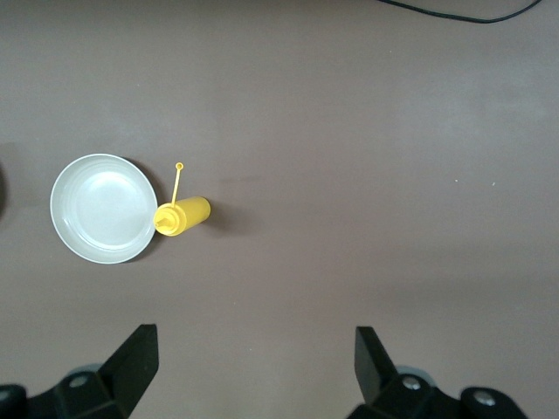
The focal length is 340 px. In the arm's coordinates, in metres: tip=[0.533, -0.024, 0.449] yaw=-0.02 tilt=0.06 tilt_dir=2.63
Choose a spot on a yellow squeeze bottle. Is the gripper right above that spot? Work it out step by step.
Yellow squeeze bottle: pixel (175, 217)
Spot straight below the gripper: (287, 222)
Offset right in the picture ~ -0.151 m
Offset up in the picture ~ 0.026 m
Picture right, in the arm's axes = (cos(yaw), sin(yaw)) = (cos(-0.02), sin(-0.02)) = (1.000, -0.020)
Picture up, in the arm's axes = (-sin(yaw), cos(yaw)) = (0.020, 1.000)
Move = offset right * picture right + offset up * picture up = -0.151 * (1.000, -0.020) + 0.026 * (0.020, 1.000) = (-0.150, 0.029) m
Target = tip + move = (0.533, -0.024) + (-0.150, 0.029) = (0.383, 0.005) m
Distance to move = sqrt((-0.150)**2 + 0.029**2) = 0.153 m
Lined up (within 0.02 m)? 0.153 >= 0.02, so no
